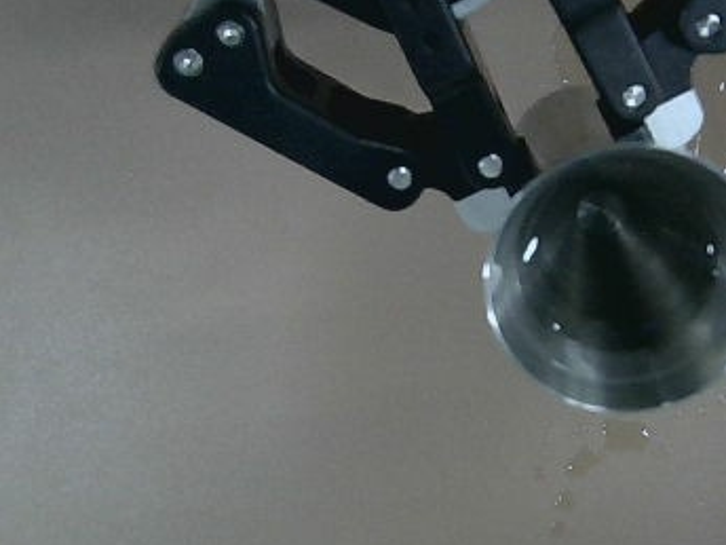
I'm wondering how far the point at column 307, row 453 is from the point at column 621, row 379. Answer in cm. 26.0 cm
What's the camera's distance to the point at column 256, row 476? Answer in cm. 41.4 cm
Quick one: depth of the point at column 435, row 81? Answer in cm. 18.1 cm
I need to know which of the point at column 547, row 292 and the point at column 307, row 453 is farther from the camera. The point at column 307, row 453
What depth would a depth sensor at the camera report for the point at column 621, row 379? Answer in cm. 16.3 cm
What depth would a depth sensor at the camera report for the point at column 338, row 43? Answer in cm. 37.2 cm
What depth does the camera see the point at column 224, row 364 at? Answer in cm. 40.6 cm
